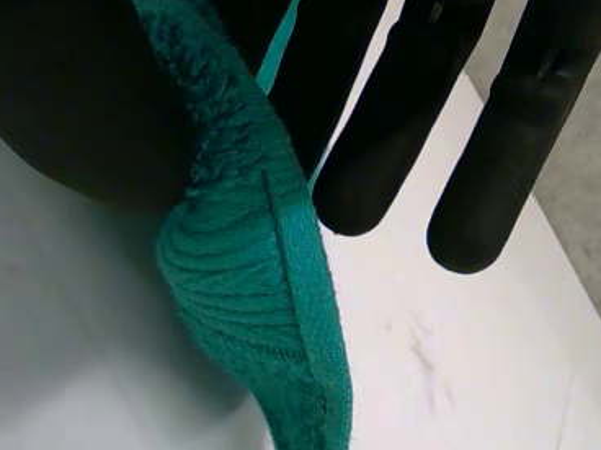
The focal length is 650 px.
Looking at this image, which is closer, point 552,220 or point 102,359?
point 102,359

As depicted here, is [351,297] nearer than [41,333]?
No

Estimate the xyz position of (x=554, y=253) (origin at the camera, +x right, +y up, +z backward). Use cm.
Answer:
(23.2, -2.7, -59.9)

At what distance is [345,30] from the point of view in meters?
0.135

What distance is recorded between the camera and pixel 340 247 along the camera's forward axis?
28.4 cm

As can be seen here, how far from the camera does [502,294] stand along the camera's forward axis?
42.5cm

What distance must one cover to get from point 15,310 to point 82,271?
0.078 ft

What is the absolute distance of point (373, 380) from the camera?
10.15 inches

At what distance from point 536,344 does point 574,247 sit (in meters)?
0.228

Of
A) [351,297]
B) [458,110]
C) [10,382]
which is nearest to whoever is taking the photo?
[10,382]

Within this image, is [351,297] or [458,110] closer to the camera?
[351,297]

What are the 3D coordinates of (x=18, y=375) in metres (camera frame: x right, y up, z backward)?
(-0.065, -0.035, -0.144)

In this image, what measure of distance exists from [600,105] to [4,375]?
579 millimetres

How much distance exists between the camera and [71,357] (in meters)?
0.157

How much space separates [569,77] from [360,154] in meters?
0.040

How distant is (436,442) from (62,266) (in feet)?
0.604

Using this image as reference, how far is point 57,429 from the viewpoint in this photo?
146 millimetres

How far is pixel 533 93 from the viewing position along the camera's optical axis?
121 millimetres

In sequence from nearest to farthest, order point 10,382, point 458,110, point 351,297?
point 10,382 → point 351,297 → point 458,110

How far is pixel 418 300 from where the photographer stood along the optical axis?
1.053ft

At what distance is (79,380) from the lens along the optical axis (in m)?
0.156

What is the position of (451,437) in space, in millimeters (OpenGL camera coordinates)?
(68, -96, -289)
